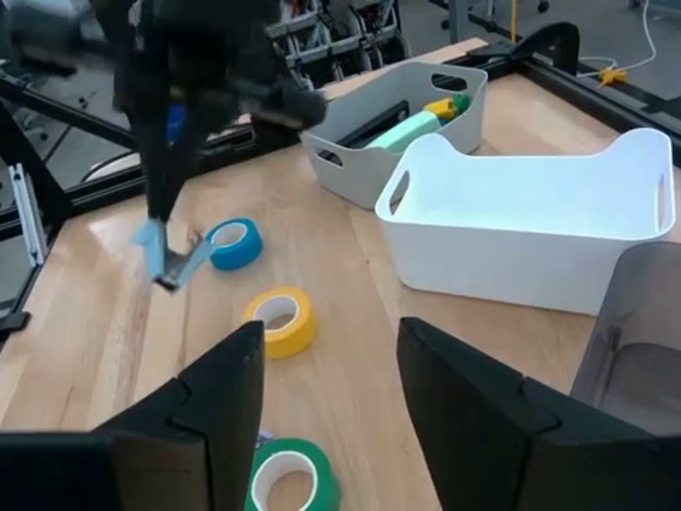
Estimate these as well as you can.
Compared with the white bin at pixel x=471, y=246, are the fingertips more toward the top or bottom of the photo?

bottom

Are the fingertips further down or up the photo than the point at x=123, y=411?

up

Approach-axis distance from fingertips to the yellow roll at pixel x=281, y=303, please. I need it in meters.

0.283 m

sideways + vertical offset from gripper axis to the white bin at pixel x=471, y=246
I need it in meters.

0.125 m to the right / 0.055 m down

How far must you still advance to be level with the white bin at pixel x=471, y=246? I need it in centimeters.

22.4 cm

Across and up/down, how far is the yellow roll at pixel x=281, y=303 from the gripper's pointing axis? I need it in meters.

0.016 m to the left / 0.130 m down

